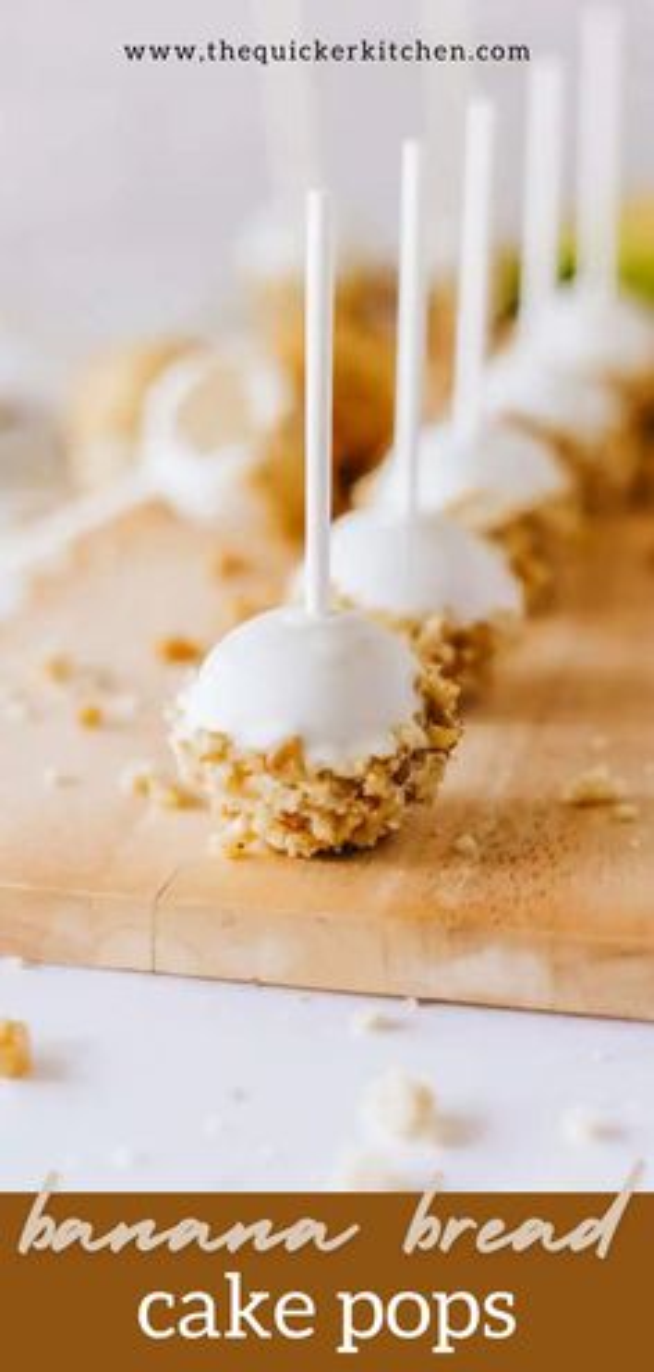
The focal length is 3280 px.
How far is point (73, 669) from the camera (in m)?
0.623
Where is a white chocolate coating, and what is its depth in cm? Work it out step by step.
Position in the image: (306, 686)
Endpoints: (184, 694), (417, 688)
Span in pixels = √((417 − 184)² + (694 − 688)²) = 233 px
Actual span ≈ 3.6 cm
Depth = focal length × actual span / span in pixels = 3280 × 3.6 / 233 = 50.7 cm
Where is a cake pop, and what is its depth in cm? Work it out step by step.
Position in the image: (311, 686)
Endpoints: (306, 852), (322, 198)
Span in pixels = √((322 − 306)² + (852 − 198)²) = 654 px
Actual span ≈ 10.1 cm
Depth = focal length × actual span / span in pixels = 3280 × 10.1 / 654 = 50.7 cm
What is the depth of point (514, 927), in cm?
49.0
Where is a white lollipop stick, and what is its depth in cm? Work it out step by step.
Position in the image: (317, 408)
Endpoints: (317, 192), (317, 613)
Span in pixels = 613 − 192 = 421 px
Actual span ≈ 6.5 cm
Depth = focal length × actual span / span in pixels = 3280 × 6.5 / 421 = 50.6 cm
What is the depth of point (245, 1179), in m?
0.448
